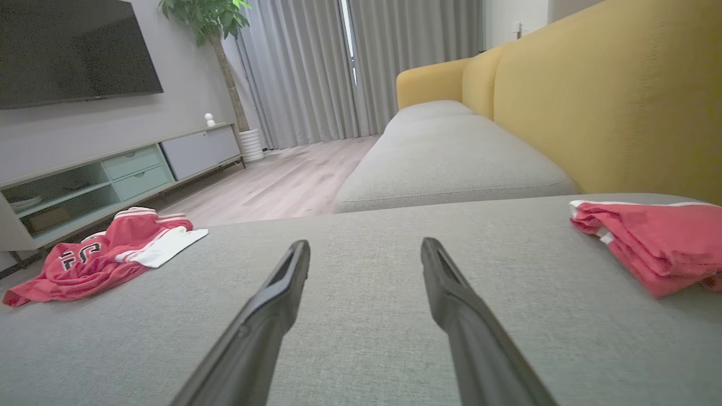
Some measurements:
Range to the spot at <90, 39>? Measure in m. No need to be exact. about 1.85 metres
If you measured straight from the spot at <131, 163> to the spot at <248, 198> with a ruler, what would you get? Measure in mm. about 824 millimetres
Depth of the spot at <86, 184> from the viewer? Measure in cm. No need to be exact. about 180 centimetres
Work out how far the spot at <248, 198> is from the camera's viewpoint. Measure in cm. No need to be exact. about 203 centimetres
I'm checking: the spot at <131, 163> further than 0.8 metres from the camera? yep
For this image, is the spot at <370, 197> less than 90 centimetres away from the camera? yep
